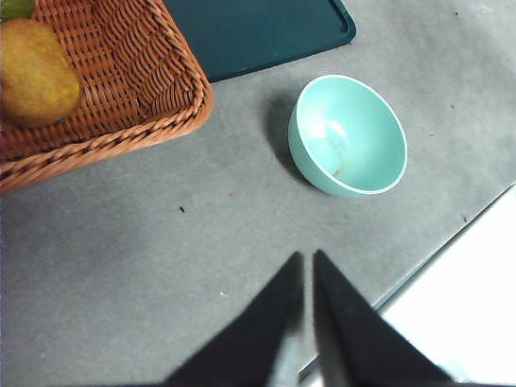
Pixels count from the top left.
Relative to the gripper, the basket at (x=147, y=93) is on the left.
Relative to the gripper, the green fruit at (x=17, y=4) is on the left.
Relative to the gripper, the brownish fruit at (x=41, y=84) is on the left.
